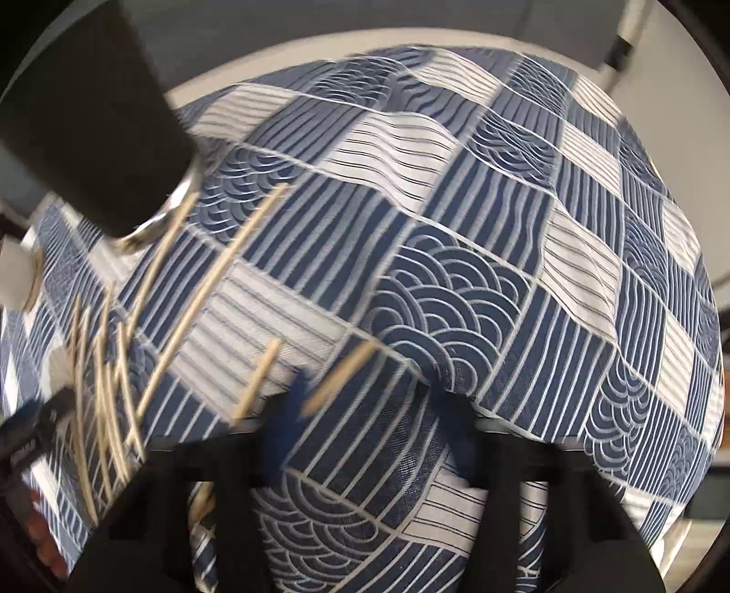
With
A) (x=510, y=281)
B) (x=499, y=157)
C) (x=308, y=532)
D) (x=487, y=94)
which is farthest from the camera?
(x=487, y=94)

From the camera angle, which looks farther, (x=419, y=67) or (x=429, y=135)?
(x=419, y=67)

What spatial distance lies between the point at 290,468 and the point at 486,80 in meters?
0.35

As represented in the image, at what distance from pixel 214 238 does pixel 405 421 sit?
147mm

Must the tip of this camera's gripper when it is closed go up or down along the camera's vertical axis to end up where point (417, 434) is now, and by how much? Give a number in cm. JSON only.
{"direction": "down", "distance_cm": 2.4}

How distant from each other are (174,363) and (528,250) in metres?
0.21

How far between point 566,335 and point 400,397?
10.1 centimetres

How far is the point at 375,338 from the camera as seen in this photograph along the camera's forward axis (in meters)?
0.13

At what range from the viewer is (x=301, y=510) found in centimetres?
10.8

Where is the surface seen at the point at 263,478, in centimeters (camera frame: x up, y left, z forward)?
(-5.0, 2.9, 6.6)

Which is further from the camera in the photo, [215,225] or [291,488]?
[215,225]

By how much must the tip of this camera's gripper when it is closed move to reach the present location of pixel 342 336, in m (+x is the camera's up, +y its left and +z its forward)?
(0.021, 0.011, 0.003)

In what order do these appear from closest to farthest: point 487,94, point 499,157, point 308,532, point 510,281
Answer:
1. point 308,532
2. point 510,281
3. point 499,157
4. point 487,94

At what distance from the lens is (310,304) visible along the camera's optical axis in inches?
5.37

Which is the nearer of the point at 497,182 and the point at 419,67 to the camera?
the point at 497,182

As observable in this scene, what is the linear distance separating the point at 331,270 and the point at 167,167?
13.2 centimetres

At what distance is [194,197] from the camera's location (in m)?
0.16

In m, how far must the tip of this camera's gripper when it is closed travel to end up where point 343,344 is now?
0.02

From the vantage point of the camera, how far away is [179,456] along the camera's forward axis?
0.06 metres

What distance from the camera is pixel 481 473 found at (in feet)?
0.22

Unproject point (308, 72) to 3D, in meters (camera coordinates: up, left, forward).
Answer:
(0.225, 0.054, 0.200)

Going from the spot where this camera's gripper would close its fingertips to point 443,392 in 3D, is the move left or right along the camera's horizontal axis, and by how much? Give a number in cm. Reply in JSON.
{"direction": "right", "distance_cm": 3.5}

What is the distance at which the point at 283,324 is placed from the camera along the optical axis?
13.4 centimetres

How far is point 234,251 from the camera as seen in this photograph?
0.479 ft

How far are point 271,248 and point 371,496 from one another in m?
0.14

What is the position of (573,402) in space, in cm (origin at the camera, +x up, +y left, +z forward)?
(-5.5, -11.7, 11.7)

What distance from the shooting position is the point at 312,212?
5.96 inches
